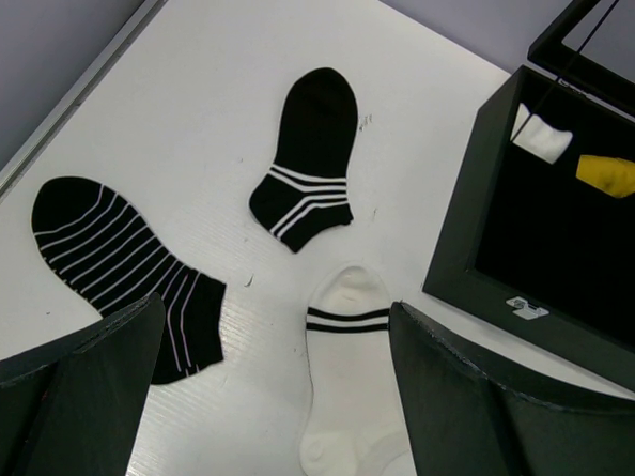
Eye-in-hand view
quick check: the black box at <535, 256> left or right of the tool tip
right

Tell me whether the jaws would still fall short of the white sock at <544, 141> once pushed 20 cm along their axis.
Yes.

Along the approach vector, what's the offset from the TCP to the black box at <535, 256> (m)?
0.181

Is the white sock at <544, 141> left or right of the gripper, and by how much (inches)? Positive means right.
10.5

